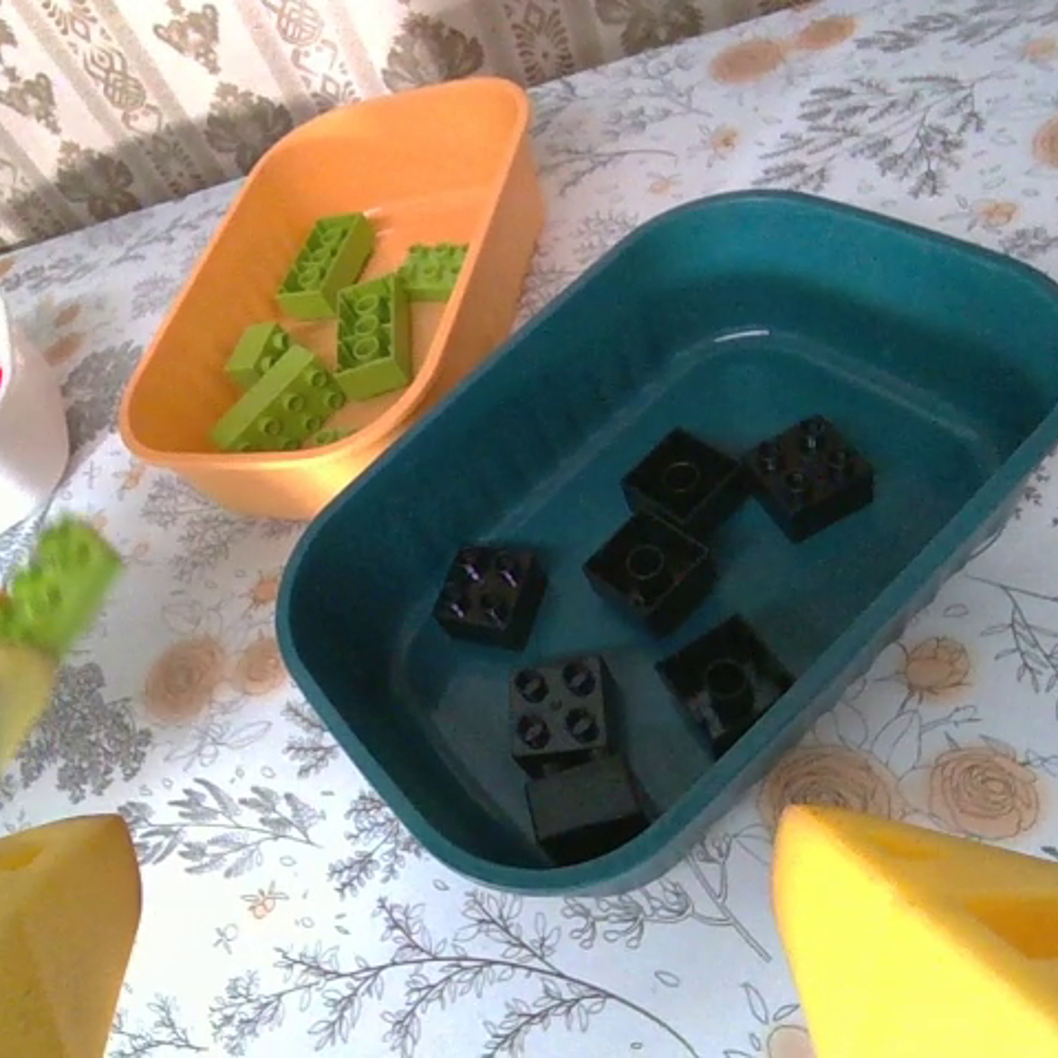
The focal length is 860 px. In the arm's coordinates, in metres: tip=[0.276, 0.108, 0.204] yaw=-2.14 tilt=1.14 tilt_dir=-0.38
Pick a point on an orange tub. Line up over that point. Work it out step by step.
Orange tub: pixel (435, 164)
Going straight down, the gripper lands at: (720, 1053)
Gap right in the picture ≈ -0.060 m
Gap up in the picture ≈ 0.421 m
Picture right, in the arm's axes = (cos(yaw), sin(yaw)) = (cos(-2.14), sin(-2.14)) = (-0.539, -0.842)
Picture up, in the arm's axes = (-sin(yaw), cos(yaw)) = (0.842, -0.539)
Move = gap right × picture right + gap up × picture up = -0.060 × (-0.539, -0.842) + 0.421 × (0.842, -0.539) = (0.387, -0.176) m
New position = tip + move = (0.276, 0.108) + (0.387, -0.176) = (0.663, -0.068) m
Length of the move = √(0.387² + (-0.176)²) = 0.425 m
Lined up to begin with (within 0.02 m)? 0.425 ≥ 0.02, so no
